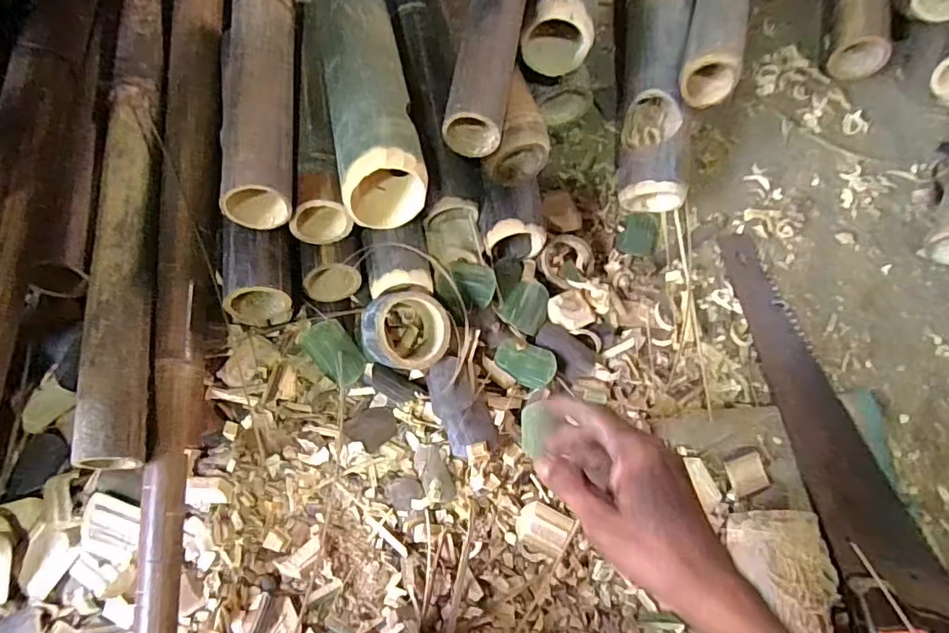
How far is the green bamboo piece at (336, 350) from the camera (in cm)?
52.1
